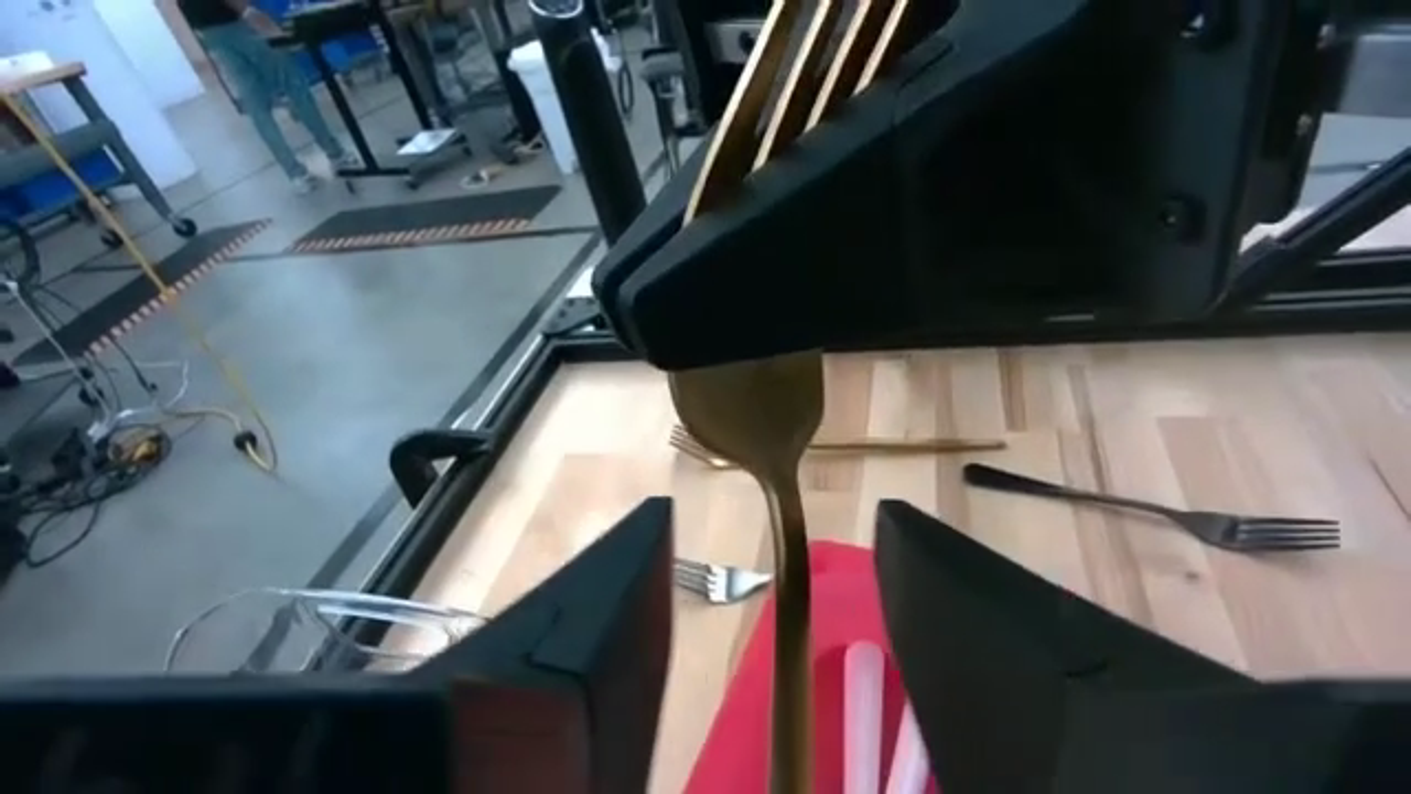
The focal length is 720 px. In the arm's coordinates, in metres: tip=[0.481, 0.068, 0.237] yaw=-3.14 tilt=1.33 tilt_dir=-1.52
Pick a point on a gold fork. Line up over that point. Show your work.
Gold fork: pixel (777, 420)
Going straight down, the gripper lands at: (777, 528)
Error right in the image ≈ 0.003 m
Error up in the image ≈ 0.007 m
Image right, in the arm's axes = (cos(yaw), sin(yaw)) = (cos(-3.14), sin(-3.14)) = (-1.000, -0.002)
Image up, in the arm's axes = (-sin(yaw), cos(yaw)) = (0.002, -1.000)
Move = error right × image right + error up × image up = 0.003 × (-1.000, -0.002) + 0.007 × (0.002, -1.000) = (-0.003, -0.007) m
Goal = tip + move = (0.481, 0.068) + (-0.003, -0.007) = (0.478, 0.061) m
Distance to move = √((-0.003)² + (-0.007)²) = 0.008 m
Already lined up (within 0.02 m)? 0.008 < 0.02, so yes
